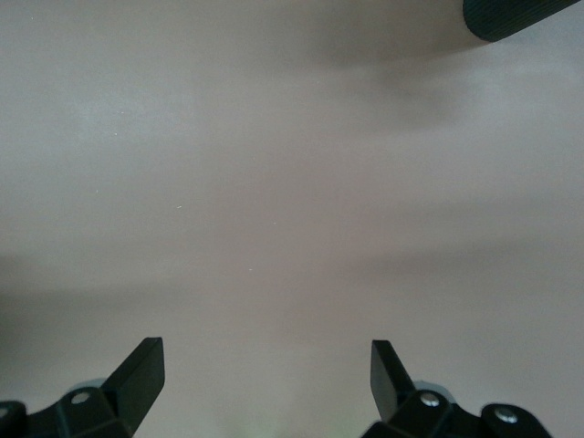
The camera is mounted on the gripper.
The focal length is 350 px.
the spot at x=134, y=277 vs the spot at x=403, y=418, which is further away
The spot at x=134, y=277.
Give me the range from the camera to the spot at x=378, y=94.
Roughly 52.6 centimeters.
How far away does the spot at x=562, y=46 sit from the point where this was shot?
Roughly 51.6 centimeters.
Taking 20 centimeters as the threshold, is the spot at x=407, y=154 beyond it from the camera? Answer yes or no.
Yes.
